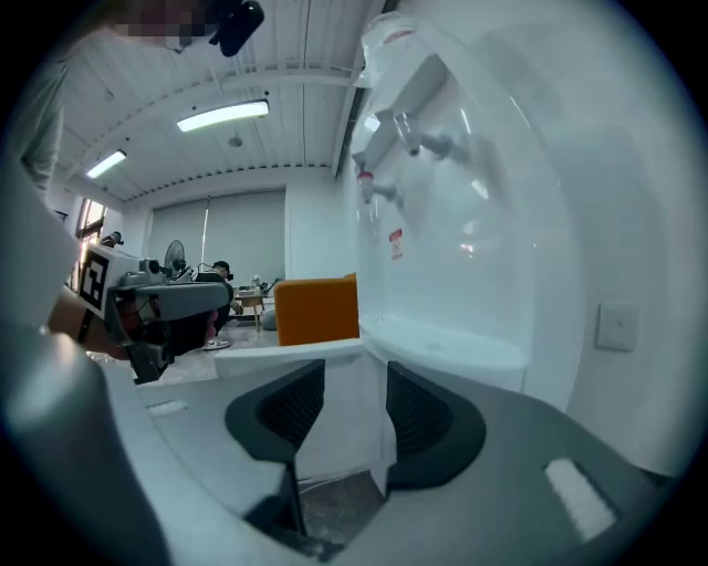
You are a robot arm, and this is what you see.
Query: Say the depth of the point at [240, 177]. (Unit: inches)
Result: ~106.2 in
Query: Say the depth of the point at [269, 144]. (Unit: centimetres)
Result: ~219.5 cm
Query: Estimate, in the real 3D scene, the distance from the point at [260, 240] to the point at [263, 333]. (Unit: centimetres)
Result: ~198.3 cm
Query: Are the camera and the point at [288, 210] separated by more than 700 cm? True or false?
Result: false
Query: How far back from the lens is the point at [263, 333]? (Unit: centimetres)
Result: ~188.2 cm
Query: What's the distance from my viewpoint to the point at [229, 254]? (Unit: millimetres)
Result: ~2868 mm
